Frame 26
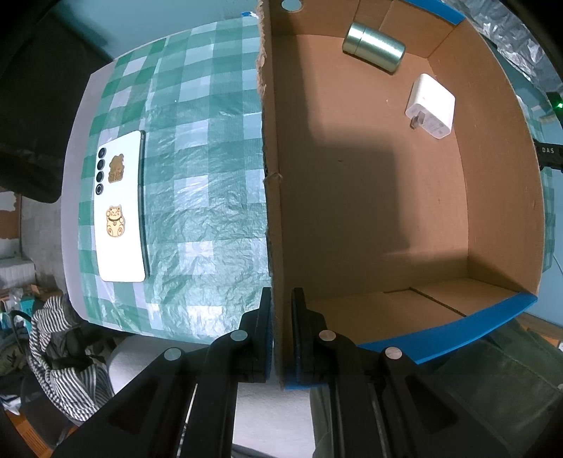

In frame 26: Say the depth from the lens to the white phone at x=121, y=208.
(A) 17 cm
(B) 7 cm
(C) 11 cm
A

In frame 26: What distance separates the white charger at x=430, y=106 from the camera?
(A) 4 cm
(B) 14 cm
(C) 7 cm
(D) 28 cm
B

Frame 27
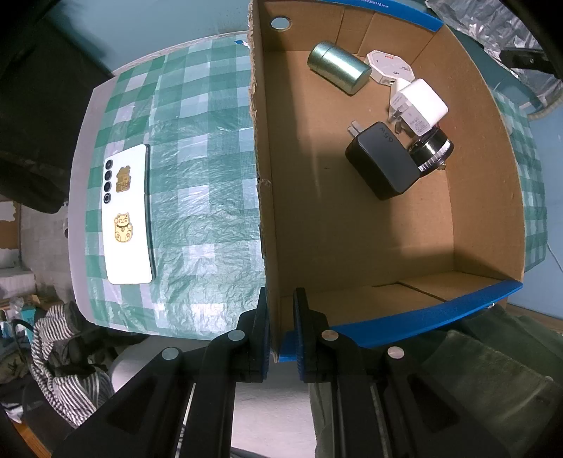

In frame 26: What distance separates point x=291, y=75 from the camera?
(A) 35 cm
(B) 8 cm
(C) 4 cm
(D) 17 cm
D

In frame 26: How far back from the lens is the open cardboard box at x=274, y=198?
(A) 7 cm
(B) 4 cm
A

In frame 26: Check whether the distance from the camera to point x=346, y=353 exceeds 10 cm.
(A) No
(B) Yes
A

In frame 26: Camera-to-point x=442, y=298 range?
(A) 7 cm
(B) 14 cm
B

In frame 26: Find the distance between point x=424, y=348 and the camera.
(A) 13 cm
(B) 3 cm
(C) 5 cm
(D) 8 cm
D

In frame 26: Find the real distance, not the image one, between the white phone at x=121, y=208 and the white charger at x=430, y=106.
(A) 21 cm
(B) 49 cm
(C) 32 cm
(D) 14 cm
C

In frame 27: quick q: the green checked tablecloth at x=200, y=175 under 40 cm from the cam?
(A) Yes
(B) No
A

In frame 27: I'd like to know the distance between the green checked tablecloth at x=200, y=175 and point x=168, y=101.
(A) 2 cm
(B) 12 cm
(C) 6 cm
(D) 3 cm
B

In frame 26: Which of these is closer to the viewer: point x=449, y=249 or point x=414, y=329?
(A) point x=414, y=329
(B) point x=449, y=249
A

